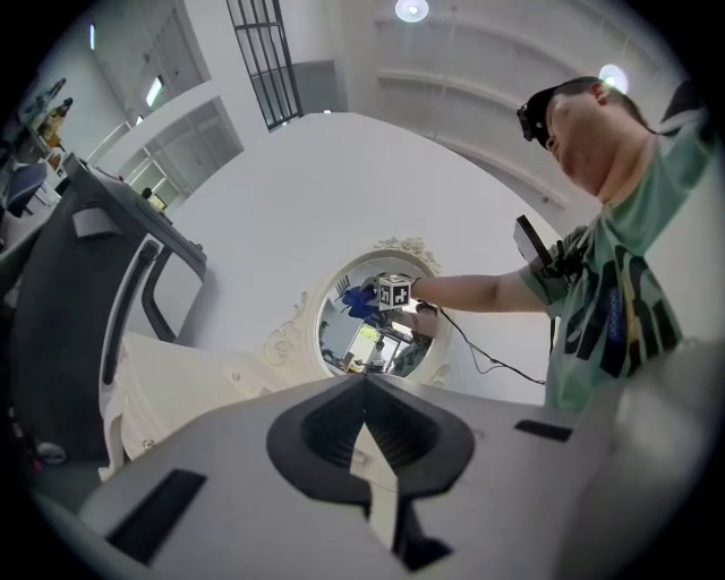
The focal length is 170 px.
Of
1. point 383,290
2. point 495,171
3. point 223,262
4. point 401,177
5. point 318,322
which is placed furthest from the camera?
point 495,171

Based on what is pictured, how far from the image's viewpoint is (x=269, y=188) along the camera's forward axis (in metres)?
1.07

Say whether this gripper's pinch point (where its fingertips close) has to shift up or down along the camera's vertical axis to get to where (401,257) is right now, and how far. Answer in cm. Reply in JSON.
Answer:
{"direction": "up", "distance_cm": 19.8}

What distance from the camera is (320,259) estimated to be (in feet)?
2.51

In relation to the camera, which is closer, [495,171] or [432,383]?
[432,383]

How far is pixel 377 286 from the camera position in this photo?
1.638ft

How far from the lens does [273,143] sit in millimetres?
1507

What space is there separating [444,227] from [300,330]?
84.1 cm

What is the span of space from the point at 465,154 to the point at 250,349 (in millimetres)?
5433

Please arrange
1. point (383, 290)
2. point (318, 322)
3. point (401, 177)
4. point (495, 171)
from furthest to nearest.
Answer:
point (495, 171)
point (401, 177)
point (318, 322)
point (383, 290)

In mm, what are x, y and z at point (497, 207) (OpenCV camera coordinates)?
(898, -546, 894)

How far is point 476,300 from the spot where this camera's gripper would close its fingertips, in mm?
435

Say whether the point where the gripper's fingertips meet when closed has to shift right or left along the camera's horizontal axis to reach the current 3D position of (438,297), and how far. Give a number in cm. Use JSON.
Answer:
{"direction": "right", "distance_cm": 21.2}

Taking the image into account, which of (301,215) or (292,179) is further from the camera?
(292,179)

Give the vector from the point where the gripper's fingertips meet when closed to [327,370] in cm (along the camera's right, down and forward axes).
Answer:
(-13.1, 23.6, 46.1)

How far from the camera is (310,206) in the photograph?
36.41 inches

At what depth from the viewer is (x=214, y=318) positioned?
691mm

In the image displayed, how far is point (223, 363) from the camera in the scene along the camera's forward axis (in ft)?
1.49

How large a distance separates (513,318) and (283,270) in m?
1.07

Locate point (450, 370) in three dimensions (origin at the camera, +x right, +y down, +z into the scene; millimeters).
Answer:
(314, 290, 538)

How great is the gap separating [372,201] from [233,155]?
233.2 cm

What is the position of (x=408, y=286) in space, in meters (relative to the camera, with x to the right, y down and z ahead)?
(0.123, -0.011, 0.447)

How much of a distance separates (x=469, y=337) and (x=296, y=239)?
90.7 cm

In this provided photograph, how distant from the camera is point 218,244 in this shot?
891mm

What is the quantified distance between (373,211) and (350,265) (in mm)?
371

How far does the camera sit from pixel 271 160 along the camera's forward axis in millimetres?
1289

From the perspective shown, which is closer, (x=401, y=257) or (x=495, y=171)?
(x=401, y=257)
